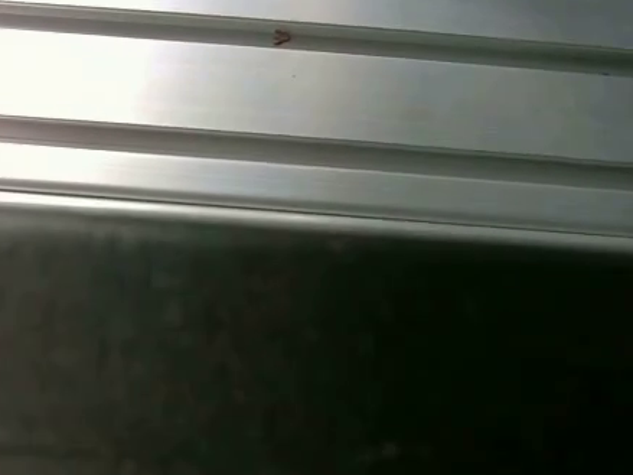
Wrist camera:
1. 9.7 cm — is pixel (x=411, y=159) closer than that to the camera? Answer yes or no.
No
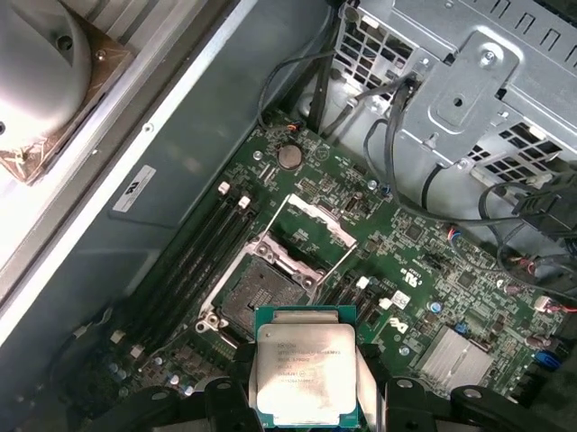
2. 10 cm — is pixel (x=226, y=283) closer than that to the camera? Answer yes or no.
No
